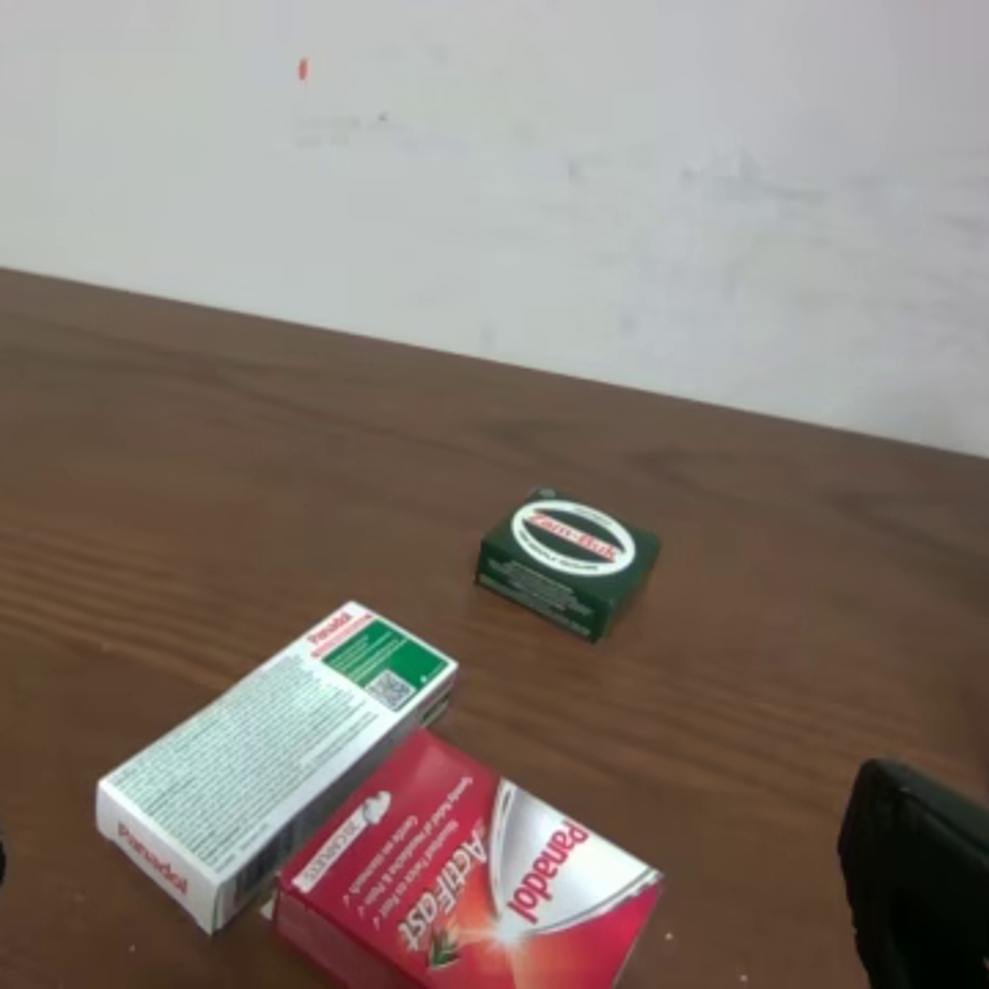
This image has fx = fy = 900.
The left-right offset of the dark green box at (567, 561) with respect to the end effector is 72 millimetres right.
From the lens, the dark green box at (567, 561) is about 383 millimetres away.
